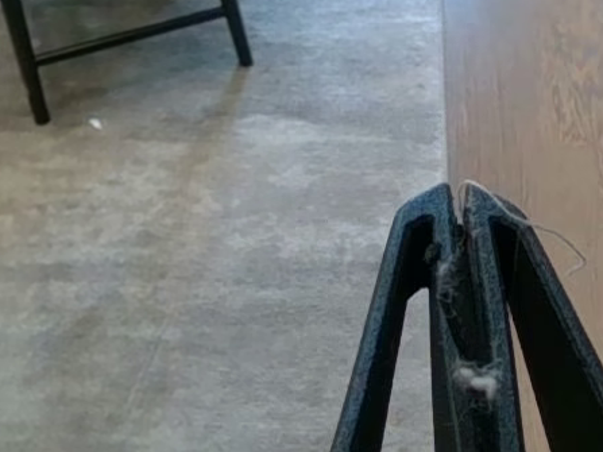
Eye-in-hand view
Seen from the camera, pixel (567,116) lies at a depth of 1.61 meters.
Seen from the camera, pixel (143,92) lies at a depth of 1.72 meters.
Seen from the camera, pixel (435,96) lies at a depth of 1.66 meters.
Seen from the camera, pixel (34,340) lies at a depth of 1.38 meters.
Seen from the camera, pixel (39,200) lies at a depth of 1.57 meters.
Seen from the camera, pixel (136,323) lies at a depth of 1.39 meters.
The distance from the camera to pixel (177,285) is 1.43 meters.
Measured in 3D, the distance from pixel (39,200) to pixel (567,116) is 0.96 meters.
